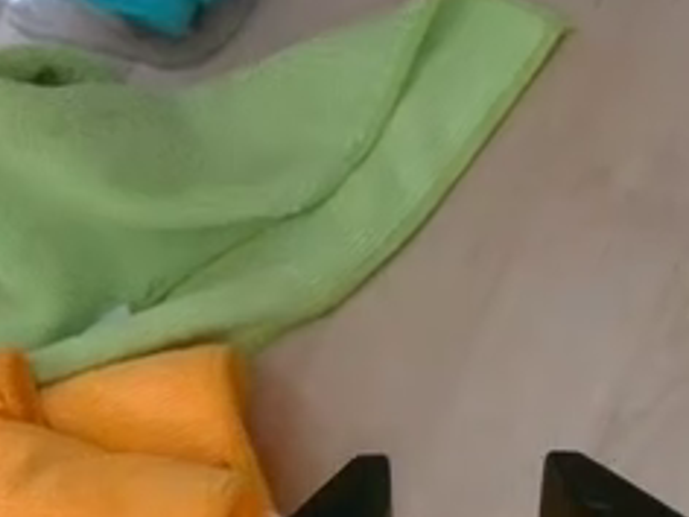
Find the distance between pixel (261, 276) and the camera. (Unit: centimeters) I'd say 31.8 centimeters.
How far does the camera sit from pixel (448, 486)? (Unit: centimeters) 28.0 centimeters.
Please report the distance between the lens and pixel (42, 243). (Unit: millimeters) It's about 336 millimeters away.
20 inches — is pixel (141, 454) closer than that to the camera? yes
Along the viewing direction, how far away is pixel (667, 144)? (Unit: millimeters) 286 millimeters or so.
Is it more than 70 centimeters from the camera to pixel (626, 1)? no
